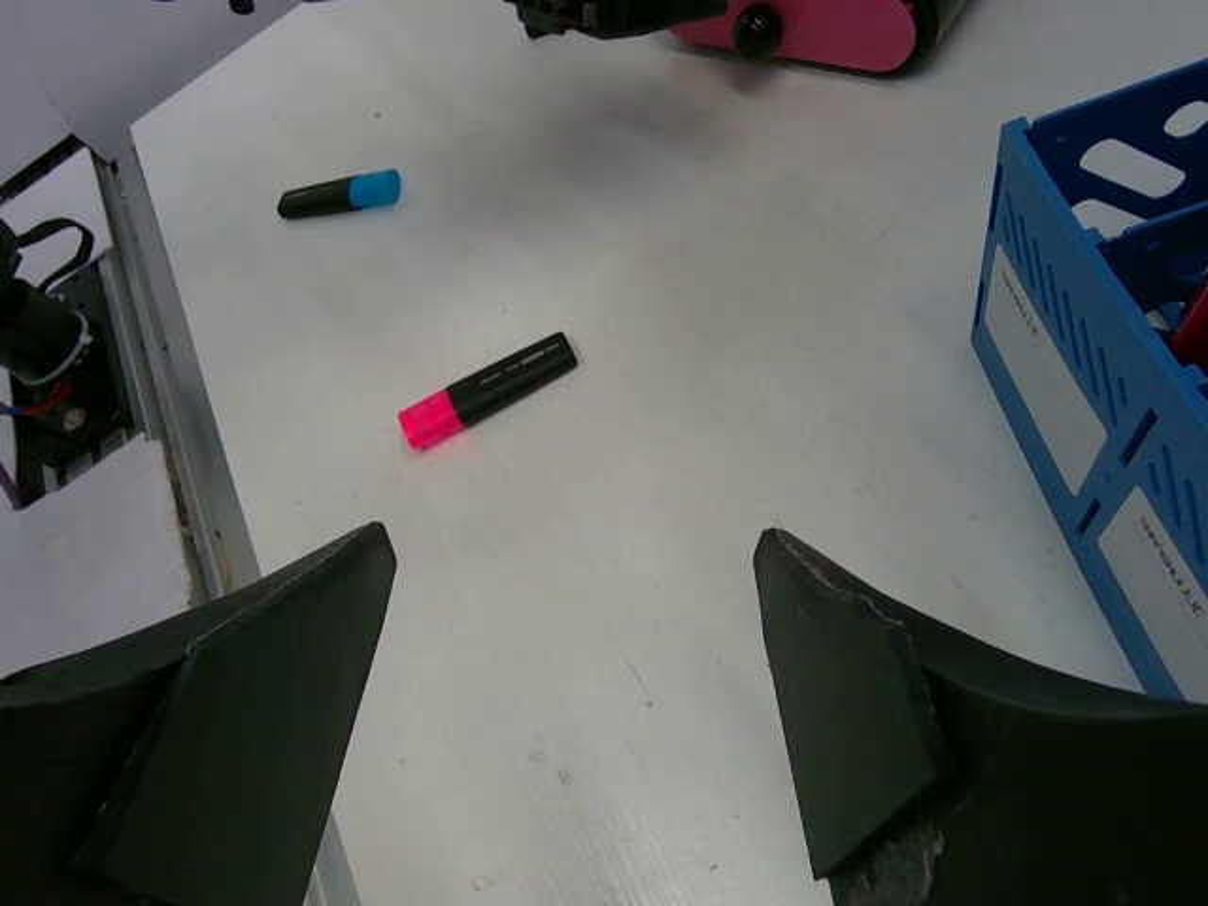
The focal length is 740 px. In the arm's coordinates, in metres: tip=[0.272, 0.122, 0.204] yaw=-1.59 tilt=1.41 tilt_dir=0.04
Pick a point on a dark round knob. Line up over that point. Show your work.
Dark round knob: pixel (752, 33)
Where the gripper would land: (722, 719)
Error right in the image ~ 0.052 m
Error up in the image ~ 0.377 m
Image right, in the arm's axes = (cos(yaw), sin(yaw)) = (cos(-1.59), sin(-1.59)) = (-0.019, -1.000)
Image up, in the arm's axes = (-sin(yaw), cos(yaw)) = (1.000, -0.019)
Move = error right * image right + error up * image up = 0.052 * (-0.019, -1.000) + 0.377 * (1.000, -0.019) = (0.376, -0.059) m
New position = tip + move = (0.272, 0.122) + (0.376, -0.059) = (0.648, 0.063) m
Distance to move = sqrt(0.376**2 + (-0.059)**2) = 0.381 m
Already lined up (within 0.02 m)? 0.381 >= 0.02, so no
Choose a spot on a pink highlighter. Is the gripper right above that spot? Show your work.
Pink highlighter: pixel (493, 387)
Where the gripper would land: (722, 719)
Error right in the image ~ -0.111 m
Error up in the image ~ 0.177 m
Image right, in the arm's axes = (cos(yaw), sin(yaw)) = (cos(-1.59), sin(-1.59)) = (-0.019, -1.000)
Image up, in the arm's axes = (-sin(yaw), cos(yaw)) = (1.000, -0.019)
Move = error right * image right + error up * image up = -0.111 * (-0.019, -1.000) + 0.177 * (1.000, -0.019) = (0.179, 0.108) m
New position = tip + move = (0.272, 0.122) + (0.179, 0.108) = (0.451, 0.230) m
Distance to move = sqrt(0.179**2 + 0.108**2) = 0.209 m
Lined up (within 0.02 m)? 0.209 >= 0.02, so no
